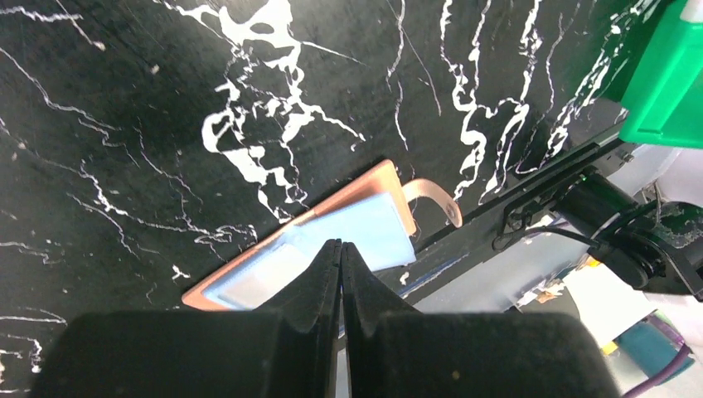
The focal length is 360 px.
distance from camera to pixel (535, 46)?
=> roughly 22.6 centimeters
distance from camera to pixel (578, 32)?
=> roughly 23.7 centimeters
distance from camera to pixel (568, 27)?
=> roughly 22.9 centimeters
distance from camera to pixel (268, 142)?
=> roughly 17.9 centimeters
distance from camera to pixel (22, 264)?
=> roughly 15.9 centimeters
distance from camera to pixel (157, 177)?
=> roughly 16.2 centimeters
